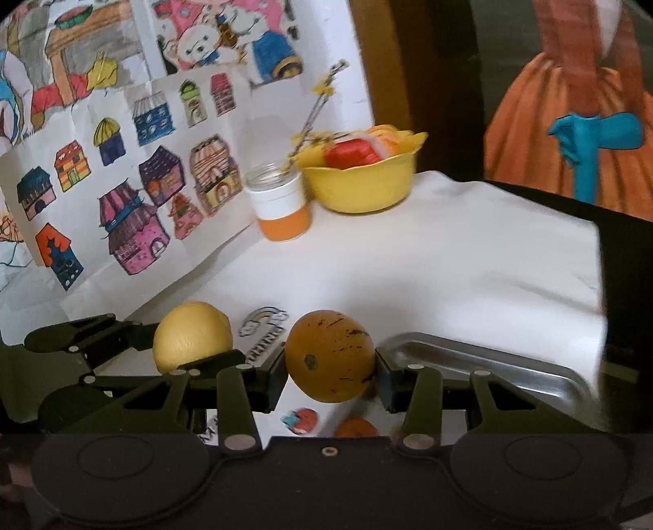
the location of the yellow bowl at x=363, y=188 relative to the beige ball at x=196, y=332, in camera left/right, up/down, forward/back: 13 cm right, 16 cm up and 23 cm forward
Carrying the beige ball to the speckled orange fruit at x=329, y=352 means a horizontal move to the right in the frame.
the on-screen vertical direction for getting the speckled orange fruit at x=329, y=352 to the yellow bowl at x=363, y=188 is up
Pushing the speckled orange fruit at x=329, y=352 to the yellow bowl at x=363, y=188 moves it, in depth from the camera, farther
